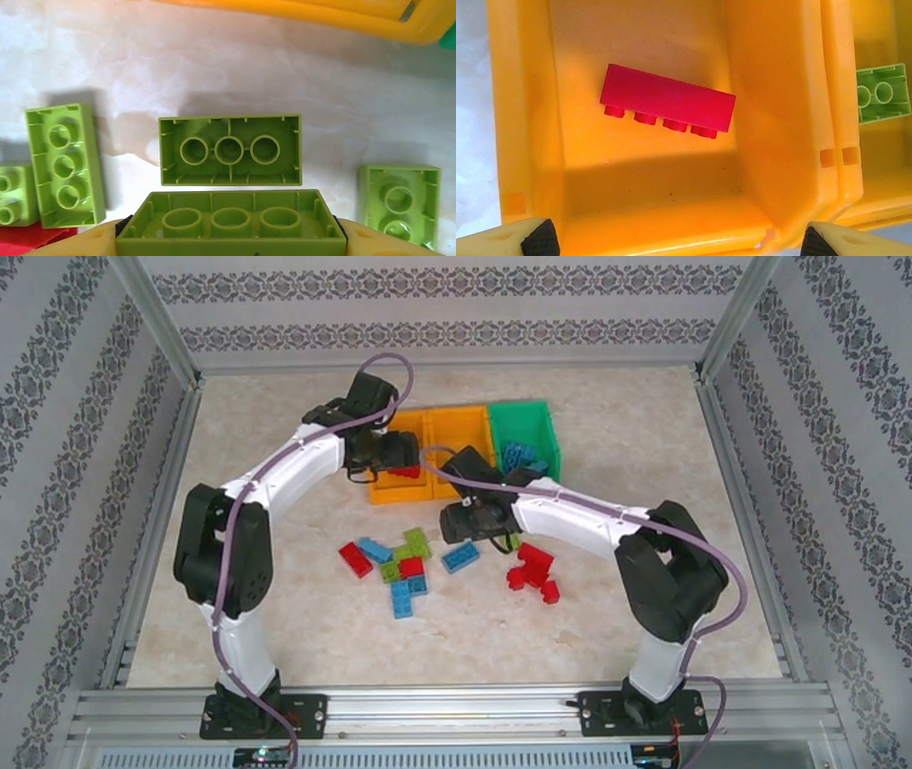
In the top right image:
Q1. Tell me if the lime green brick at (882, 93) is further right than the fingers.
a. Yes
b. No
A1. a

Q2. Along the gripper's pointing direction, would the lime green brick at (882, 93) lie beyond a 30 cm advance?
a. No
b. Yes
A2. a

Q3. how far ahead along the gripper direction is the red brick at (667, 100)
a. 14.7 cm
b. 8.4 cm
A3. b

